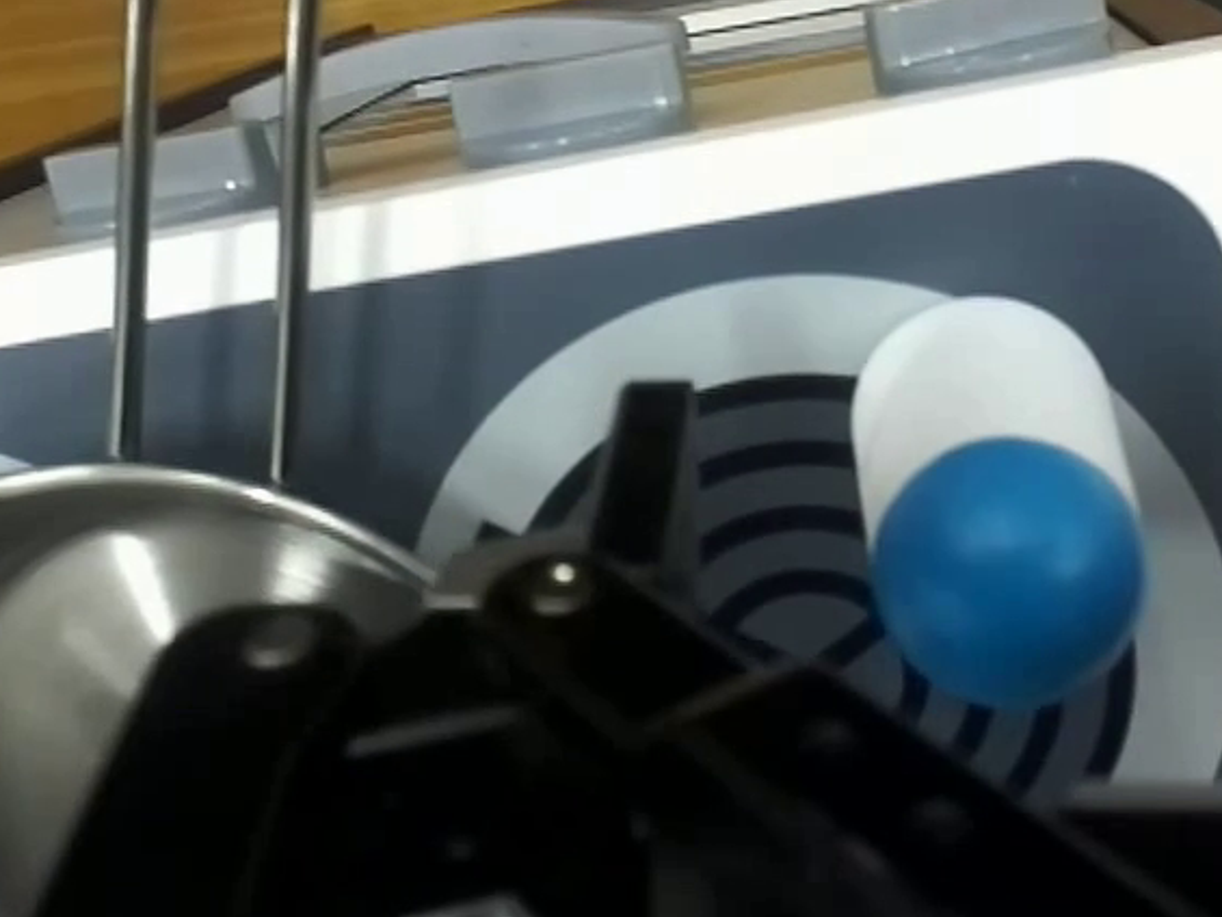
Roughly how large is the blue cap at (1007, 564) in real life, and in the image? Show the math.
Physical size ≈ 2.7 cm
Edge pixels: (1007, 437), (1007, 708)
Size in the image = 708 − 437 = 271 px
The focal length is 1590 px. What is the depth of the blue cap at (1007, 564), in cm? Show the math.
Depth = focal length × physical size / size in the image = 1590 × 2.7 / 271 = 15.8 cm
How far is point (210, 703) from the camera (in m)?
0.102
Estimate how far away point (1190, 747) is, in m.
0.224
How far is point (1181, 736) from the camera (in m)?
0.224
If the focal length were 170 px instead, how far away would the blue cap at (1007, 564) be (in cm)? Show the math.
Depth = focal length × physical size / size in the image = 170 × 2.7 / 271 = 1.7 cm
